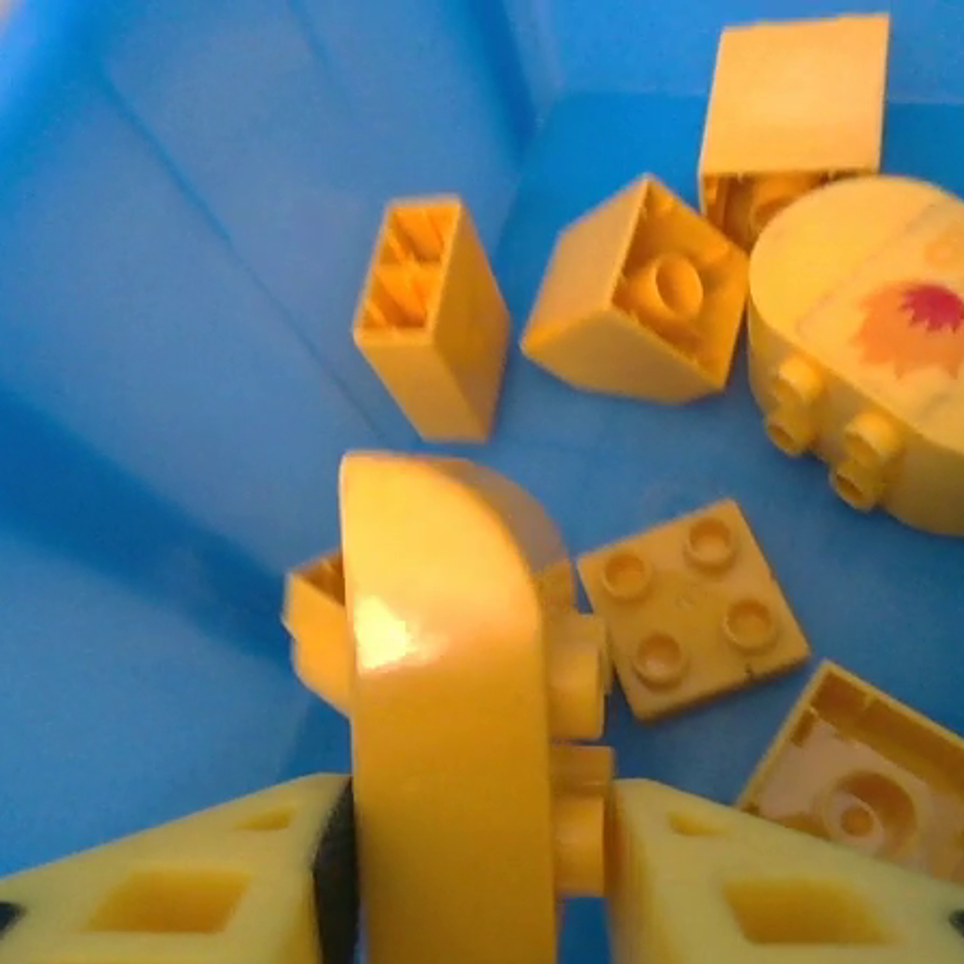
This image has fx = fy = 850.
In this shot, the vertical image direction of the small orange-yellow studded plastic brick located at (693,604) with respect to the shallow translucent blue plastic tray located at (78,387) is down.
direction to move the shallow translucent blue plastic tray located at (78,387) to reach the small orange-yellow studded plastic brick located at (693,604), left or right: right
